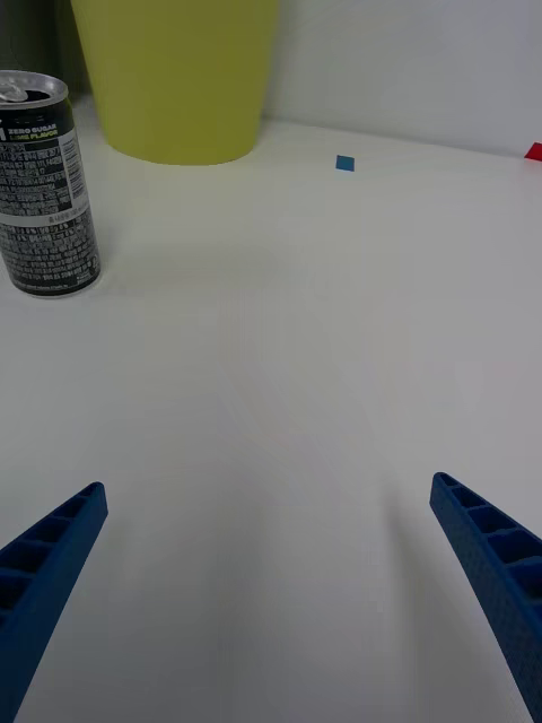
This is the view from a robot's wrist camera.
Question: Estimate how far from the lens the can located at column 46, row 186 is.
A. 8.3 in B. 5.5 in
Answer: A. 8.3 in

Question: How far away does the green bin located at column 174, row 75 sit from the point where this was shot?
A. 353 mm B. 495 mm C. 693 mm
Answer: A. 353 mm

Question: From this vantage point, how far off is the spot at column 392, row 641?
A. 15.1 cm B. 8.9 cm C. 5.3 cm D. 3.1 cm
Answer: A. 15.1 cm

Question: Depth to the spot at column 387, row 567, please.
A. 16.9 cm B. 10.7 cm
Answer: A. 16.9 cm

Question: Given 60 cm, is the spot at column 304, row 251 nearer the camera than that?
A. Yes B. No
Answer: A. Yes

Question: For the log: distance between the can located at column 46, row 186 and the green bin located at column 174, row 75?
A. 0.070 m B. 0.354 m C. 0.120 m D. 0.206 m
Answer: D. 0.206 m

